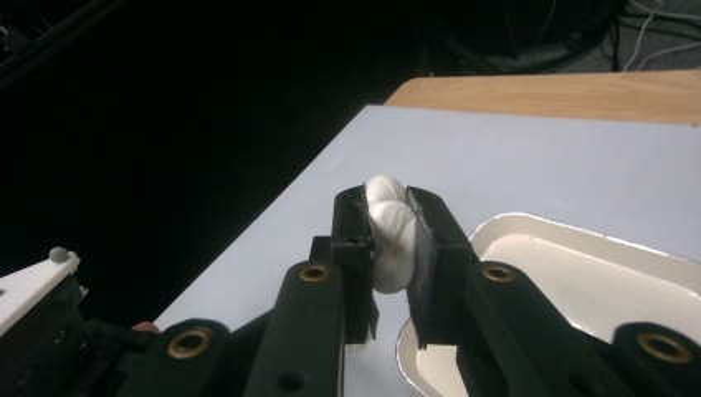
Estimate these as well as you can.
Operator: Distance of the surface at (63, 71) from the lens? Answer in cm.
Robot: Somewhere near 75 centimetres.
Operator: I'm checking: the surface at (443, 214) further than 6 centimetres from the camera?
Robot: yes
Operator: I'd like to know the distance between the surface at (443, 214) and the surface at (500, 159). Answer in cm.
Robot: My estimate is 29 centimetres.
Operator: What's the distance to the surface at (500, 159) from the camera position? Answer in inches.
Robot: Its depth is about 14 inches.
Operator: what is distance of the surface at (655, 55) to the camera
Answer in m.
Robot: Estimated at 1.18 metres.
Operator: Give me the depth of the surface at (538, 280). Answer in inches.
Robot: Around 10 inches.
